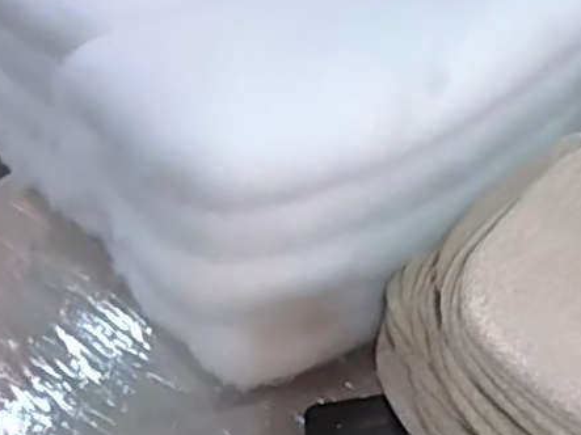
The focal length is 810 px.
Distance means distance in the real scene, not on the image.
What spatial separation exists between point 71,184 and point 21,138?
110 mm

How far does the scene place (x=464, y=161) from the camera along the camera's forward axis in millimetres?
632

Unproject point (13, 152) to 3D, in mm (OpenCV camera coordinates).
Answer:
(-276, -64, 819)

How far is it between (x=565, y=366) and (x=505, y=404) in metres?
0.043

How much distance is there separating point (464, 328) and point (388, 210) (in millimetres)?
127

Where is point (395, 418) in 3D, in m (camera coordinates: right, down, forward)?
(0.086, 0.164, 0.657)

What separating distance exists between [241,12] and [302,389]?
314 millimetres

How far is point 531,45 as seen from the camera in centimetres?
61.7

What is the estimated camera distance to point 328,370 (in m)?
0.692

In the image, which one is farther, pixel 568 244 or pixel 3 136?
pixel 3 136

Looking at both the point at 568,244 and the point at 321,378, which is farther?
the point at 321,378

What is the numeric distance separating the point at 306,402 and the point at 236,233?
201 millimetres

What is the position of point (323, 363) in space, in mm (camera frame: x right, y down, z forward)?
(28, 126, 693)

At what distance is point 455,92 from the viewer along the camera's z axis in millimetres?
569

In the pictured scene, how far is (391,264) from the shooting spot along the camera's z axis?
2.134 ft

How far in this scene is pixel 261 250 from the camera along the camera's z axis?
564 millimetres

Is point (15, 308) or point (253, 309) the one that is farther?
point (15, 308)

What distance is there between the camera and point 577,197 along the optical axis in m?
0.556

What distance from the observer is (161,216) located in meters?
0.575

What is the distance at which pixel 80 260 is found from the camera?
2.649 feet

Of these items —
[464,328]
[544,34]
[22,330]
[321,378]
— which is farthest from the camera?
[22,330]

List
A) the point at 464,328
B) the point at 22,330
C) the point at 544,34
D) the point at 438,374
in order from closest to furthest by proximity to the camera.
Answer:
1. the point at 464,328
2. the point at 438,374
3. the point at 544,34
4. the point at 22,330

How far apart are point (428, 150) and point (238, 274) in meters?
0.164
